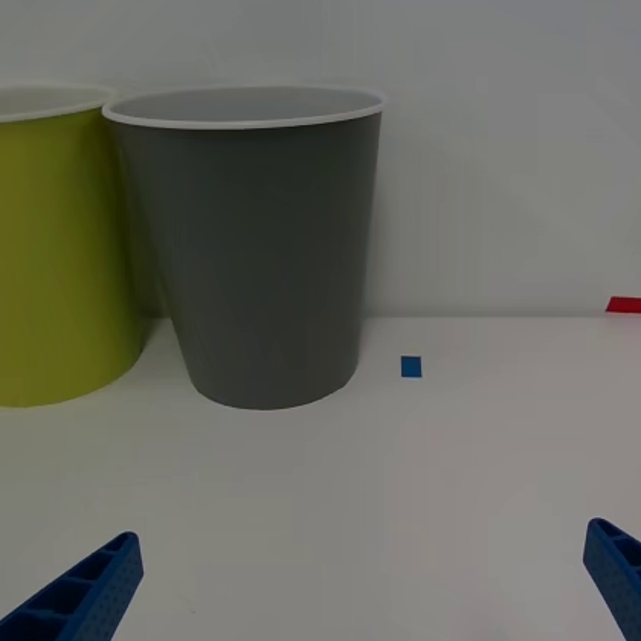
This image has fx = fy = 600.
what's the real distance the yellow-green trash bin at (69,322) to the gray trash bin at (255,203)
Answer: About 0.197 m apart.
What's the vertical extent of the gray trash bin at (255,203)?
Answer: Its top is 0.227 m up.
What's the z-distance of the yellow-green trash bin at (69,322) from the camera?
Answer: About 0.476 m.
